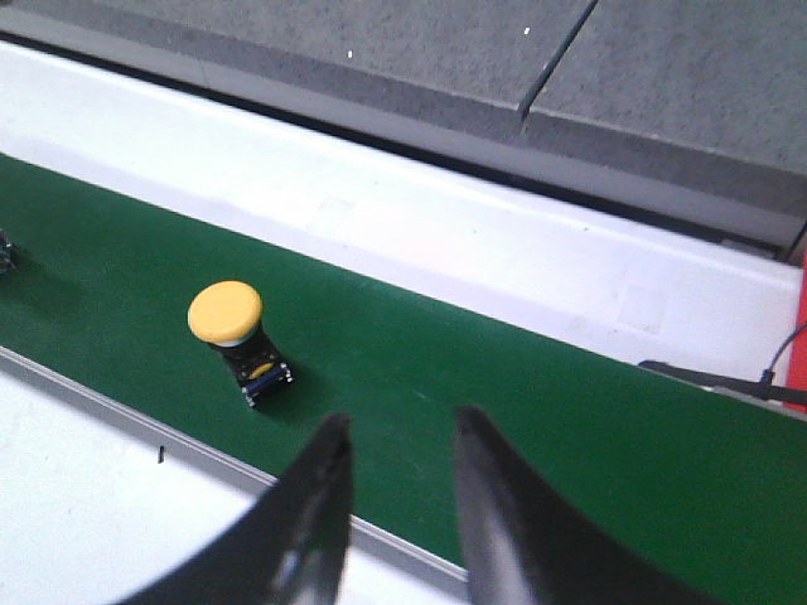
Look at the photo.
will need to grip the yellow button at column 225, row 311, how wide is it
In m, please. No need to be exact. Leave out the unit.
0.04
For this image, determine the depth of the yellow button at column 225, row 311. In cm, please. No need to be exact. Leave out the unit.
33
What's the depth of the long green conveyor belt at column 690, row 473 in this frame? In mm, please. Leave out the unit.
327
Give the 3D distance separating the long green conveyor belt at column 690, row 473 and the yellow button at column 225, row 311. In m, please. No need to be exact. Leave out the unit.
0.26
